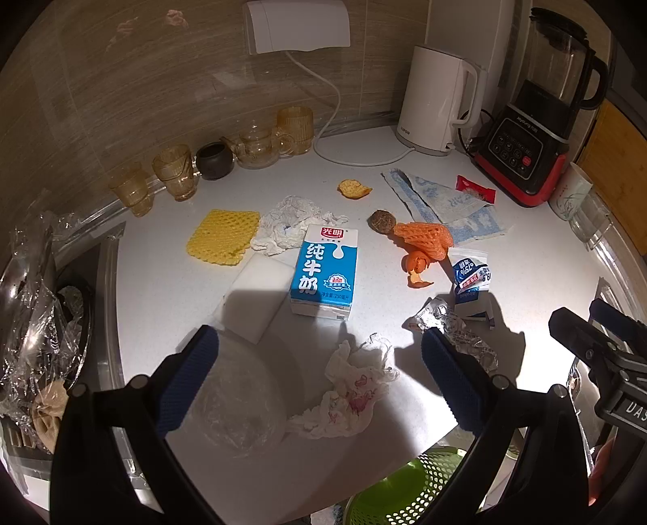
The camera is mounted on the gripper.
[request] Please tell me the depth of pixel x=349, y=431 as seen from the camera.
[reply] 7.8 inches
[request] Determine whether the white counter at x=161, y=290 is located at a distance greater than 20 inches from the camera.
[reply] no
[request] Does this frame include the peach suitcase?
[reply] no
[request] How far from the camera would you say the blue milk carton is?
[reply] 10.4 inches
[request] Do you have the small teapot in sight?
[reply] yes
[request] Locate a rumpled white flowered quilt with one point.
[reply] can't see any rumpled white flowered quilt
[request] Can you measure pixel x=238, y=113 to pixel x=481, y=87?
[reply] 18.8 inches
